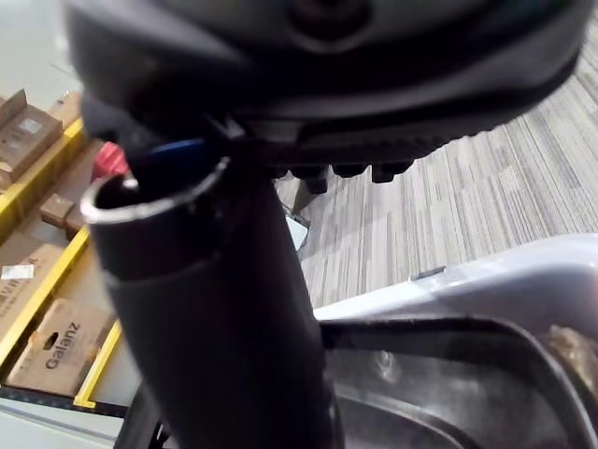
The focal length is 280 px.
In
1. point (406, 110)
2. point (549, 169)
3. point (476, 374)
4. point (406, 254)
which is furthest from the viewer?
point (406, 254)

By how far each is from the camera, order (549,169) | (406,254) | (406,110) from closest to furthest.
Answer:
(406,110)
(549,169)
(406,254)

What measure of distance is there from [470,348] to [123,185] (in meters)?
0.133

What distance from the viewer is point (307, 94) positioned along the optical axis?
0.166ft

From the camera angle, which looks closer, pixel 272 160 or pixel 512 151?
pixel 272 160

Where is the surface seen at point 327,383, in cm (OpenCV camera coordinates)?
(0.6, 4.2, 7.8)

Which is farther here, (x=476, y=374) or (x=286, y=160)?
(x=476, y=374)

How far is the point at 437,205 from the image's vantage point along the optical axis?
0.916 meters

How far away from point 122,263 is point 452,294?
0.188 m

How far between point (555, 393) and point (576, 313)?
6.0 centimetres

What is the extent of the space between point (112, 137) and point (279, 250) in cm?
4.1

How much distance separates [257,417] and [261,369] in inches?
0.48

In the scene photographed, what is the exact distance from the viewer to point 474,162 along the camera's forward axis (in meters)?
0.874

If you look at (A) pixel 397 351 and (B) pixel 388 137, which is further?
(A) pixel 397 351

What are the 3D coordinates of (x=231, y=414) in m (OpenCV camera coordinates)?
(-0.016, 0.040, 0.061)

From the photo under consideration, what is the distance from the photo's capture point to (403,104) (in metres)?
0.052

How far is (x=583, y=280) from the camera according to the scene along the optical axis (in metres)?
0.138

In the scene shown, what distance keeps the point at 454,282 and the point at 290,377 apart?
154mm

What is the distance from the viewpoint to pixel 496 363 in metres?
0.112

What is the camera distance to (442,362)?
119mm

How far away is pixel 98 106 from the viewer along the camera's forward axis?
5.4cm

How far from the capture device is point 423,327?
0.125 meters

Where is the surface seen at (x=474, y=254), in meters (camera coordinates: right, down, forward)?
(0.451, 0.062, 0.759)
